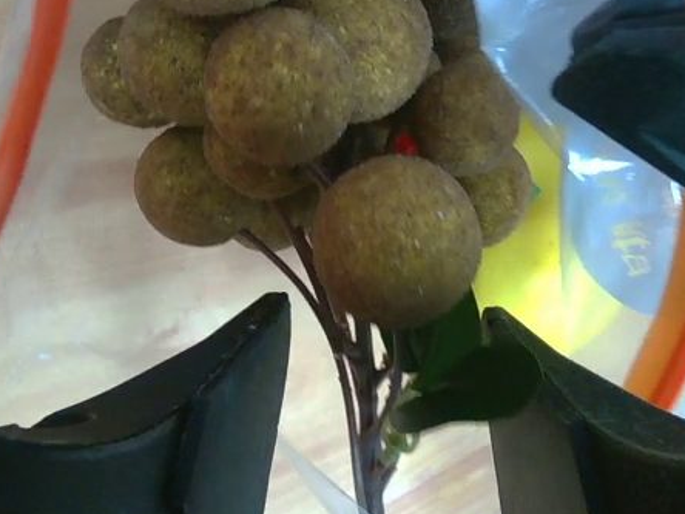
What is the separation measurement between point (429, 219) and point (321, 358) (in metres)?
0.19

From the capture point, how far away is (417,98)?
0.367 feet

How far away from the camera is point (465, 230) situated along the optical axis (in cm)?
8.9

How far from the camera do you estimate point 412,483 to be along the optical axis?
337mm

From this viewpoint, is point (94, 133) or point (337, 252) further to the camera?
point (94, 133)

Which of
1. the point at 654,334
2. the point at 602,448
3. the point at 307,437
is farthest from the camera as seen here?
the point at 307,437

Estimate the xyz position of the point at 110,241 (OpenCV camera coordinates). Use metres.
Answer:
(-0.077, -0.005, 0.206)

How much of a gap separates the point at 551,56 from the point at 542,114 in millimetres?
11

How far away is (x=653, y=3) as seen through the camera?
65 mm

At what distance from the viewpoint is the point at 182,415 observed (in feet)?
0.26

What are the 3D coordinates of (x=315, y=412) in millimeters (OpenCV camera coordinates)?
(-12, 72, 281)

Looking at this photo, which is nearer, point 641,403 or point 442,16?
point 641,403

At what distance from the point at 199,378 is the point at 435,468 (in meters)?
0.28

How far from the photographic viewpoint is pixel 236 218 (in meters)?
0.11

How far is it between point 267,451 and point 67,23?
0.14 meters

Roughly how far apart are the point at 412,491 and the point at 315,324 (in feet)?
0.45

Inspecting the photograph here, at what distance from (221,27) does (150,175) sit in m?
0.03

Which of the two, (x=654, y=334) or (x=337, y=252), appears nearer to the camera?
(x=337, y=252)

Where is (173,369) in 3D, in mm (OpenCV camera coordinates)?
(-27, 18, 101)

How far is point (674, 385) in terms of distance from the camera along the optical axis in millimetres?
107

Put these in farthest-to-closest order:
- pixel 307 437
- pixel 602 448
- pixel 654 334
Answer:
pixel 307 437 → pixel 654 334 → pixel 602 448

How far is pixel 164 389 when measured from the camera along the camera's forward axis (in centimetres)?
9.1

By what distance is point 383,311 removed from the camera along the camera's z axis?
0.09 meters
